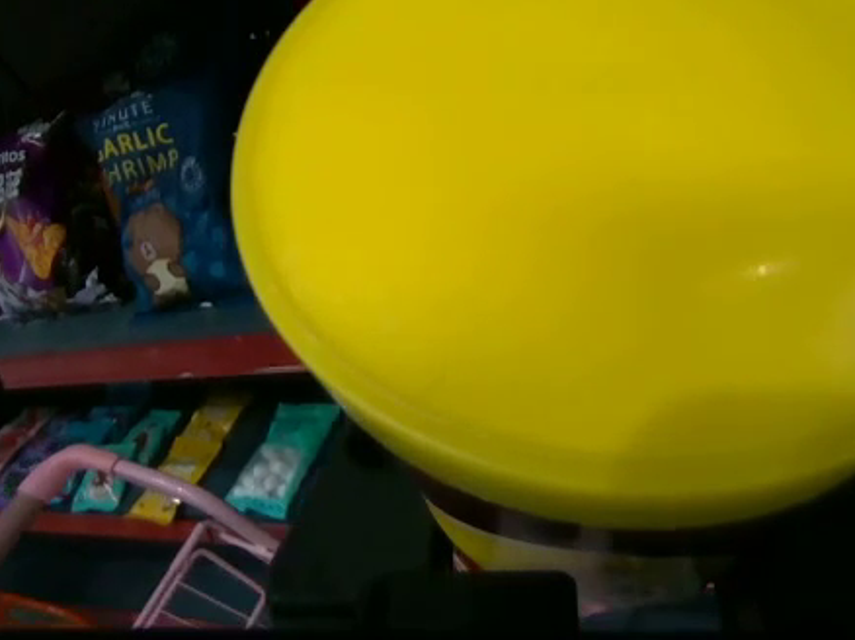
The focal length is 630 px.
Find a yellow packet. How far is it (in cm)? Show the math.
Pixel: (217, 414)
Opposite edges: (202, 435), (233, 390)
Apparent size = sqrt((233 - 202)**2 + (435 - 390)**2) = 55 px
Physical size ~ 9.1 cm
Depth = focal length * physical size / apparent size = 630 * 9.1 / 55 = 104.2 cm
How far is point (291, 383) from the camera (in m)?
1.10
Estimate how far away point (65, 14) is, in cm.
75.4
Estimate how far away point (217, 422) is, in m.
1.10
